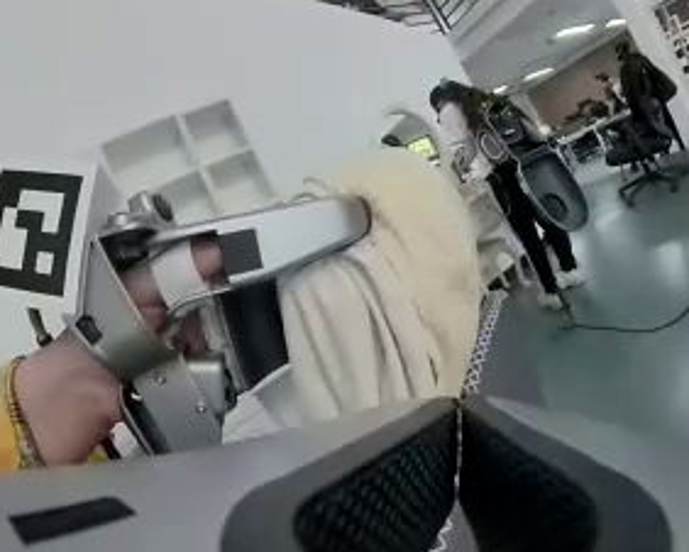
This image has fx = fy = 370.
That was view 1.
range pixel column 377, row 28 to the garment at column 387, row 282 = 2.88 m
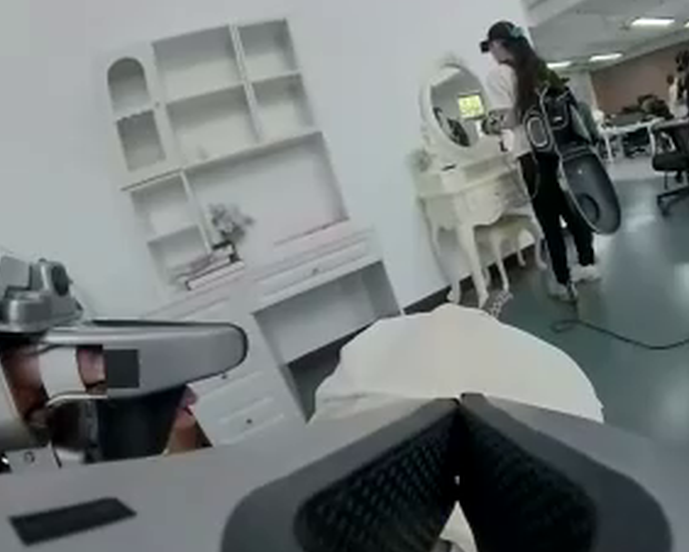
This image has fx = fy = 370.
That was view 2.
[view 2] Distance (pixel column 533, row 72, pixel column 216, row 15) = 1.70 m
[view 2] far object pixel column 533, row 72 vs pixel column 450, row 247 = pixel column 450, row 247
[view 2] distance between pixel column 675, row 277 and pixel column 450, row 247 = 1.33 m
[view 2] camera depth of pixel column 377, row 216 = 2.16 m
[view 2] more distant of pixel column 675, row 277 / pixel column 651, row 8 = pixel column 651, row 8
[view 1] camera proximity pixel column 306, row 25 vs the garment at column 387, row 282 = the garment at column 387, row 282
